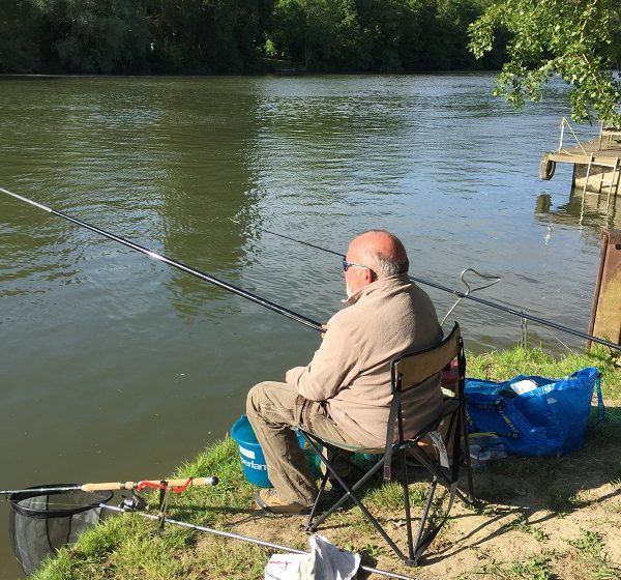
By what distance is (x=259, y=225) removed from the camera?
12641 mm

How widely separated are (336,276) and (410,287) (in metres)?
6.44

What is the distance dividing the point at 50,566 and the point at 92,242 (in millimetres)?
7864

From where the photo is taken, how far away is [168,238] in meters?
11.5

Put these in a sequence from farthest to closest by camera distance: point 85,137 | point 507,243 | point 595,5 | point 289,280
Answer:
point 85,137 → point 507,243 → point 289,280 → point 595,5

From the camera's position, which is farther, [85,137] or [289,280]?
[85,137]

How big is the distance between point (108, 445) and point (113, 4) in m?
57.6

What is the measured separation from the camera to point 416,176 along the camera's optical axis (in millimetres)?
17750

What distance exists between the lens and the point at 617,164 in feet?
53.9

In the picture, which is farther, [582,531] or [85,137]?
[85,137]

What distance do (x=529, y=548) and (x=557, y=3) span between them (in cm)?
529

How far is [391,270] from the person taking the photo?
337 centimetres

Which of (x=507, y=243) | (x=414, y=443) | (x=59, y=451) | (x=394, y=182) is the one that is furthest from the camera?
(x=394, y=182)

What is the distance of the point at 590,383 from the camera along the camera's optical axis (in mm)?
4391

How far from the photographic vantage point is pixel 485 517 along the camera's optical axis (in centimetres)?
380

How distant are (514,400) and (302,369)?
164cm

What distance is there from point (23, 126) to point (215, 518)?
2279 centimetres

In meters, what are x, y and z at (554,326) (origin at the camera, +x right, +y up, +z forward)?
(1.64, -0.25, 4.86)

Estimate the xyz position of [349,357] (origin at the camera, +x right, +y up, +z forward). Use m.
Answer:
(0.18, -0.31, 3.32)

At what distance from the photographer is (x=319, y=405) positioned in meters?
3.63

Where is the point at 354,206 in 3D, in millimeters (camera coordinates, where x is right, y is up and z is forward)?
(874, 1656, 14320)

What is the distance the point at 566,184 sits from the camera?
18.3m
